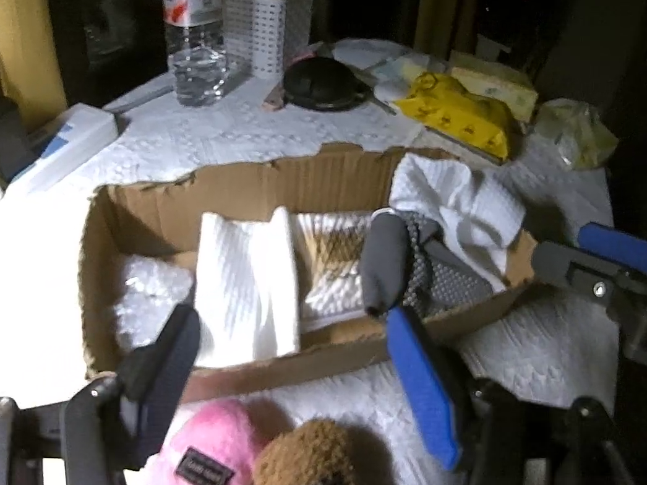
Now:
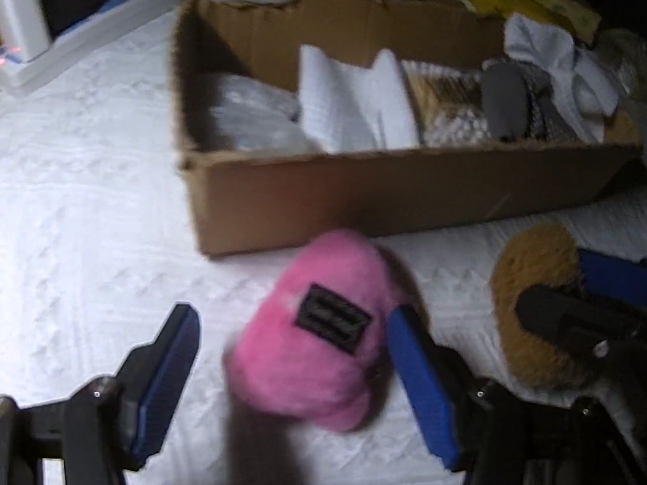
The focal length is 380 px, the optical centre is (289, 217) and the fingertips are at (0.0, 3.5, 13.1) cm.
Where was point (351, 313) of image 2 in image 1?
[218, 469]
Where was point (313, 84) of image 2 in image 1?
[208, 259]
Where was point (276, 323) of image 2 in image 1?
[165, 470]
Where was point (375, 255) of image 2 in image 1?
[244, 423]
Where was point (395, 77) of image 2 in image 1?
[286, 239]
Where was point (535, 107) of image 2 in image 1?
[419, 258]
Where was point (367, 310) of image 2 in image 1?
[230, 467]
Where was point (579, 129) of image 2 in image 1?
[475, 263]
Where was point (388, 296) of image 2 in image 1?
[250, 457]
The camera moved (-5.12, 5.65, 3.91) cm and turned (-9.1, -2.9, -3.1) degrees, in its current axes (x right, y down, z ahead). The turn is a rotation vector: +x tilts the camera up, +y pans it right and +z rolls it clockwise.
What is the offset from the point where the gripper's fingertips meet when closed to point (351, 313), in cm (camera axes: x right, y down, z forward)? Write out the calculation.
In image 1: (218, 469)
Lens distortion: too large to triangulate
Estimated depth ≈ 12.2 cm
Right of the camera ≈ 2.1 cm
Down from the camera ≈ 3.2 cm
From the fingertips = (right, down, depth) − fingertips = (2.1, 3.2, 12.2) − (0.0, 3.5, 13.1) = (2.1, -0.3, -0.9) cm
If I closed now, would that point be between the fingertips? maybe
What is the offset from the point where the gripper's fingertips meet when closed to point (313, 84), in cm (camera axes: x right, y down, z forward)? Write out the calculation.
In image 1: (208, 259)
Lens distortion: small
With the camera's turn undone = (208, 259) rotated by (9.1, 2.9, 3.1) degrees = (228, 195)
Disparity in y = 195 − 84 = 111 px
Pixels from centre = 195 − 217 = -22 px
Depth = (focal length × move down − pixels from centre × move ahead) ÷ disparity = (380 × 5.65 − (-22) × 3.91) ÷ 111 = (2147 − (-86.02)) ÷ 111 = 2233.02 ÷ 111 = 20.1 cm
Right of the camera ≈ 1.3 cm
Down from the camera ≈ -7.4 cm
From the fingertips = (right, down, depth) − fingertips = (1.3, -7.4, 20.1) − (0.0, 3.5, 13.1) = (1.3, -10.9, 7.0) cm
If I closed now, would that point be between the fingertips? no
